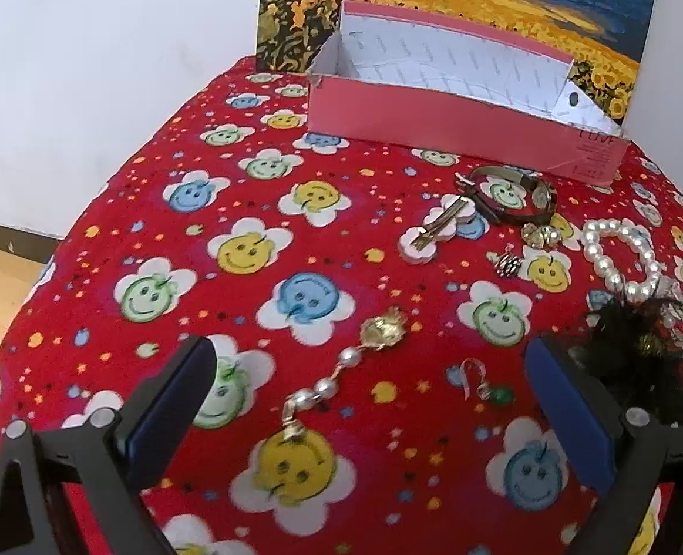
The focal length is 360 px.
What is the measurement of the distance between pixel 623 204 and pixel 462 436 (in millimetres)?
261

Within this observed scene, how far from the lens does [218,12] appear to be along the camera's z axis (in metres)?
0.360

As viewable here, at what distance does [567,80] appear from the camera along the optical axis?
315 mm

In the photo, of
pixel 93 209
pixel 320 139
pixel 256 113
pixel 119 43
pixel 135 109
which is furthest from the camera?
pixel 135 109

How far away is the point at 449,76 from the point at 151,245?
13.95 inches

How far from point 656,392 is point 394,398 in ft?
0.338

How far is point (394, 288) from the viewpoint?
0.166 m

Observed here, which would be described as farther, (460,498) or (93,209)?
(93,209)

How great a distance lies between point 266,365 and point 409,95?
0.194 m

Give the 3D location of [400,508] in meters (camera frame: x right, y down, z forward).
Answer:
(0.018, 0.079, 0.103)

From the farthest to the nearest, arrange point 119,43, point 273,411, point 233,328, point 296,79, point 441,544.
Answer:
point 119,43, point 296,79, point 233,328, point 273,411, point 441,544

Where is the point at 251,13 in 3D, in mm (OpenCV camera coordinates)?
(-124, -331, 361)

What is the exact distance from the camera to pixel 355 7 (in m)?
0.298

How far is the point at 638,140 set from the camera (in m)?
0.402

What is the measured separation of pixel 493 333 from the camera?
0.493ft

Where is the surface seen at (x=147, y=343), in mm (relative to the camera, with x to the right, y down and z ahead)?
(-82, 29, 135)

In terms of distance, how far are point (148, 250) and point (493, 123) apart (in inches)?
9.42

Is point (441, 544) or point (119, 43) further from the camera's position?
point (119, 43)

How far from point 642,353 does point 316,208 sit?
0.576 feet

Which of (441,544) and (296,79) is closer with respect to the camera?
(441,544)

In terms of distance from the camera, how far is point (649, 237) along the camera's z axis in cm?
21.4

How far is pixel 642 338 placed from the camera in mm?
104

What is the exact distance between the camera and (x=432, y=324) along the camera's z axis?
15.3 centimetres
